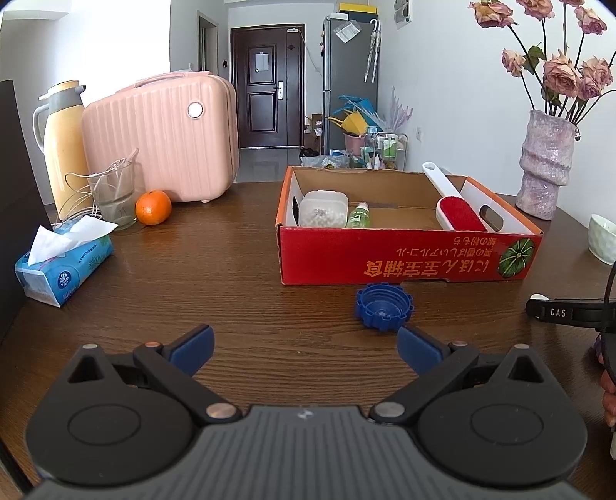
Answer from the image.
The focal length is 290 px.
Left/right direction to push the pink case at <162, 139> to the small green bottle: right.
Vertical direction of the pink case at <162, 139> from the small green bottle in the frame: up
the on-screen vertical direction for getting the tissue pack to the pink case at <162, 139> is up
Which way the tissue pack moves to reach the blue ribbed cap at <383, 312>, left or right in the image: right.
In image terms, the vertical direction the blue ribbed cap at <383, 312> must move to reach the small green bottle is up.
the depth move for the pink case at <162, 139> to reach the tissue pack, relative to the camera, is closer
